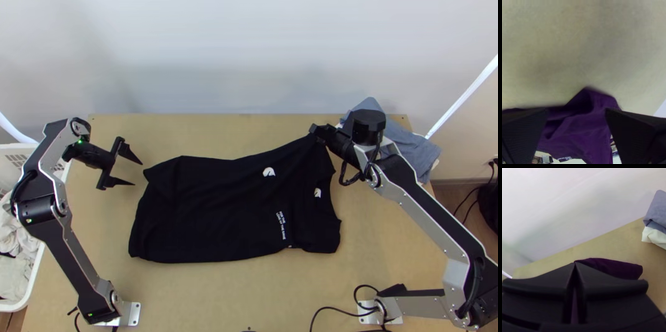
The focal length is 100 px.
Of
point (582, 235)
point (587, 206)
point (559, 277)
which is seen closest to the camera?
point (559, 277)

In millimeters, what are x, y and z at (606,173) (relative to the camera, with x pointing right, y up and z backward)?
(86, 271, -292)

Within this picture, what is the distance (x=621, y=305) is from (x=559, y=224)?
484 millimetres

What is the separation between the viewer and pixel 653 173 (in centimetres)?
27.0

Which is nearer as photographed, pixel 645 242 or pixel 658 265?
pixel 658 265

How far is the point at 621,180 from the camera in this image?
0.31 meters

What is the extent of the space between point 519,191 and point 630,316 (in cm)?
48.1

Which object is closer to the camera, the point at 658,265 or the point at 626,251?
the point at 658,265

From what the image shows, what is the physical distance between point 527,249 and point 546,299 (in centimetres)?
69.4

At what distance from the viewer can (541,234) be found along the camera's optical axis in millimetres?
530

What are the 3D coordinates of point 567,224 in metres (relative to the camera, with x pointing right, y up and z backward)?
(-0.077, 0.121, -0.480)

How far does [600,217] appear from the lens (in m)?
0.45

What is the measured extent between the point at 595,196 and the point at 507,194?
0.39 m

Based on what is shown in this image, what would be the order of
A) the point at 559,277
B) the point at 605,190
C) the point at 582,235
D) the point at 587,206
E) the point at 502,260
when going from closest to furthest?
1. the point at 559,277
2. the point at 605,190
3. the point at 587,206
4. the point at 582,235
5. the point at 502,260

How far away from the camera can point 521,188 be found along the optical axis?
1.013 ft

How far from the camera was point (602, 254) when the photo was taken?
38.0 cm

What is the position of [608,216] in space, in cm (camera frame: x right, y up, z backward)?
(11.2, 14.8, -45.2)

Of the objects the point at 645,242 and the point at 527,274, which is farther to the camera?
the point at 527,274

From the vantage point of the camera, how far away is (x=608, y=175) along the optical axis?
0.982 feet

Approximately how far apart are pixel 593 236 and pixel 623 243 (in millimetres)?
221

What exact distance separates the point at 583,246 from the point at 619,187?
0.958 feet

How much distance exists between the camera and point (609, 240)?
394mm

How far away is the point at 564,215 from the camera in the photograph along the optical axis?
43.9 cm
